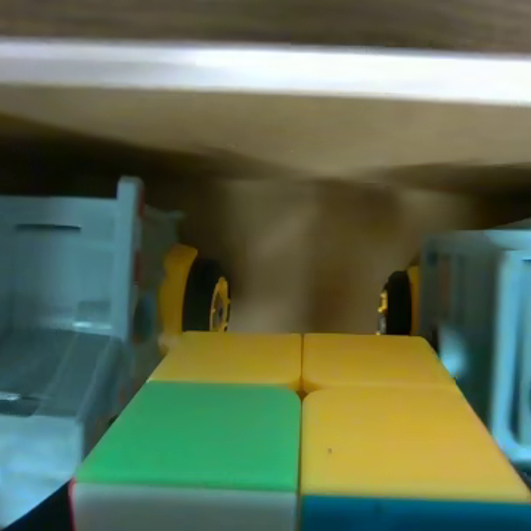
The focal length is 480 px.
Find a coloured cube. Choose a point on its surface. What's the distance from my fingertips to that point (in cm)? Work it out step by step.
Where the fingertips would meet: at (285, 439), depth ≈ 9.5 cm
Coloured cube: at (191, 465), depth ≈ 6.1 cm
Forward = object depth − fingertip depth = 6.1 − 9.5 = -3.4 cm
Right of the fingertips ≈ -1.2 cm
Down from the fingertips ≈ -0.9 cm
Straight-line distance = √(forward² + right² + down²) = √((-3.4)² + (-1.2)² + (-0.9)²) = 3.7 cm
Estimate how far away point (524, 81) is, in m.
0.07
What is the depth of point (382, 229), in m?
0.17
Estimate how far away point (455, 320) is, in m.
0.11
